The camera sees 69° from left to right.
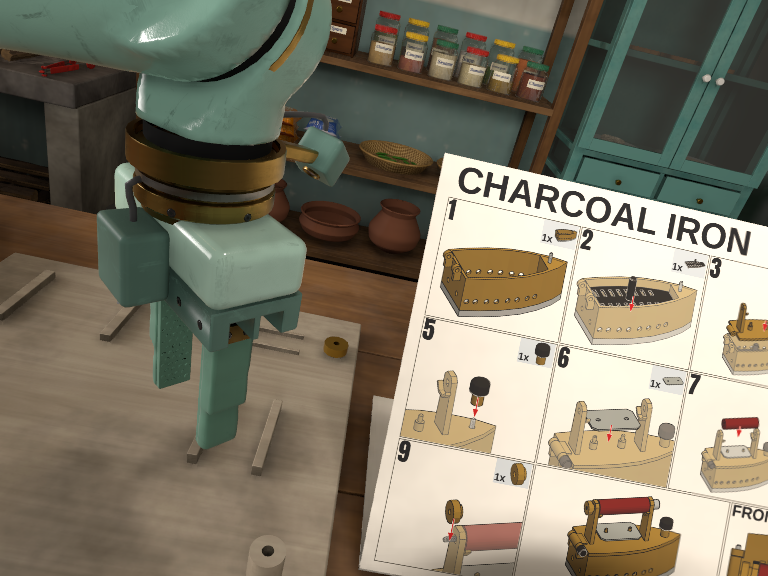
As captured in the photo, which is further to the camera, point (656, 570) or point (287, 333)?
point (287, 333)

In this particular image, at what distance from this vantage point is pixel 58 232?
714 millimetres

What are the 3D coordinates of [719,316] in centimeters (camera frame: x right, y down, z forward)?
(24.9, 2.1, 41.7)

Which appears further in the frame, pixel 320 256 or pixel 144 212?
pixel 320 256

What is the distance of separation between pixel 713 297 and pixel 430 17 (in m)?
2.156

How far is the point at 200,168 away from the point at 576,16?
242.5cm

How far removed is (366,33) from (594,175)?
3.554 ft

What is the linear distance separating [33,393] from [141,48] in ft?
1.207

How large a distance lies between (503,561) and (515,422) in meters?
0.099

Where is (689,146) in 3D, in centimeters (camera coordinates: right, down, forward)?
(109.4, -50.6, 200.8)

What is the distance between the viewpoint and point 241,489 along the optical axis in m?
0.421

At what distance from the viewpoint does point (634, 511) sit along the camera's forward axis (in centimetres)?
40.8

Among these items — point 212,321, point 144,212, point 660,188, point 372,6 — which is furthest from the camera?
point 372,6

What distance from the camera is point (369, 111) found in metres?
2.452

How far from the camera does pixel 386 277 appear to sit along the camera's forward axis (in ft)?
2.637

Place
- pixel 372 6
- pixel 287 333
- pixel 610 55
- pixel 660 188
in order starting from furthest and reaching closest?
pixel 372 6 > pixel 660 188 > pixel 610 55 > pixel 287 333

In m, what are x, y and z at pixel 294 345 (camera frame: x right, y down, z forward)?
(-0.095, 0.061, 0.593)

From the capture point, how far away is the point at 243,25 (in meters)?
0.199

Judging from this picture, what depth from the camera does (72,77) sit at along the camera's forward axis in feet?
6.019

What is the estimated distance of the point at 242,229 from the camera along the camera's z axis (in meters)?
0.247

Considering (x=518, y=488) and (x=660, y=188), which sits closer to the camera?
(x=518, y=488)

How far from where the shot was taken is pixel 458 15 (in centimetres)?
226.2

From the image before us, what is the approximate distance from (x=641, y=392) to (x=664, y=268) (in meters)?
0.093
